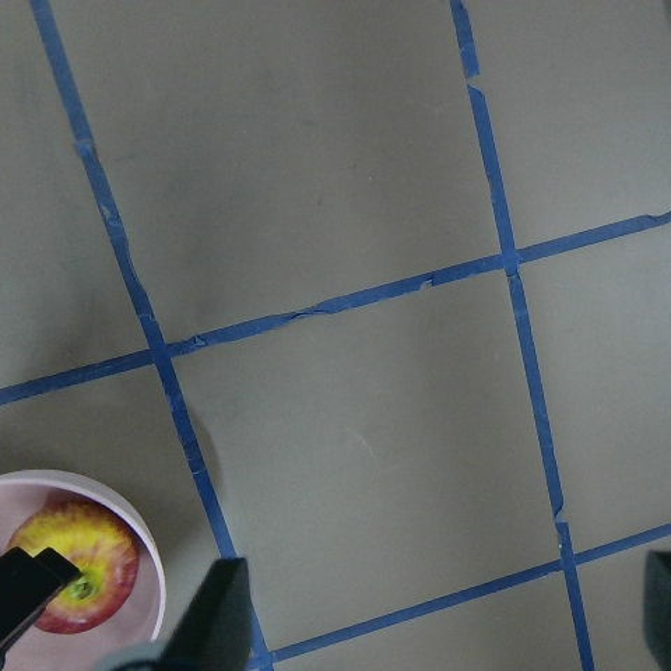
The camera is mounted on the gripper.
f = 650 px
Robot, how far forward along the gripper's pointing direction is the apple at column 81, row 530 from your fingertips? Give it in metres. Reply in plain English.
Measured along the approach axis, the fingertips are short of the apple at column 81, row 530 by 0.216 metres.
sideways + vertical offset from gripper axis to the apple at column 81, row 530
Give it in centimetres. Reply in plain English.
The sideways and vertical offset from the gripper's axis to the apple at column 81, row 530 is 19.8 centimetres left and 7.7 centimetres down.
